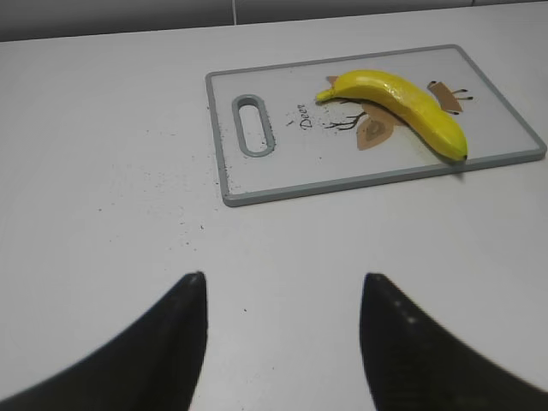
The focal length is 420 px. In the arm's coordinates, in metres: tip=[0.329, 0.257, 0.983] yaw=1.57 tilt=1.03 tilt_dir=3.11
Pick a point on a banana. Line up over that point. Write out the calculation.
Banana: pixel (389, 90)
Where the gripper would land: below the picture
Gap right in the picture: about 0.134 m
Gap up in the picture: about 0.348 m
Picture right, in the arm's axes = (cos(yaw), sin(yaw)) = (cos(1.57), sin(1.57)) = (0.001, 1.000)
Picture up, in the arm's axes = (-sin(yaw), cos(yaw)) = (-1.000, 0.001)
Move = gap right * picture right + gap up * picture up = 0.134 * (0.001, 1.000) + 0.348 * (-1.000, 0.001) = (-0.348, 0.134) m
New position = tip + move = (0.329, 0.257) + (-0.348, 0.134) = (-0.019, 0.391) m
Length of the move = sqrt((-0.348)^2 + 0.134^2) = 0.373 m
Already lined up (within 0.02 m)? 0.373 >= 0.02, so no
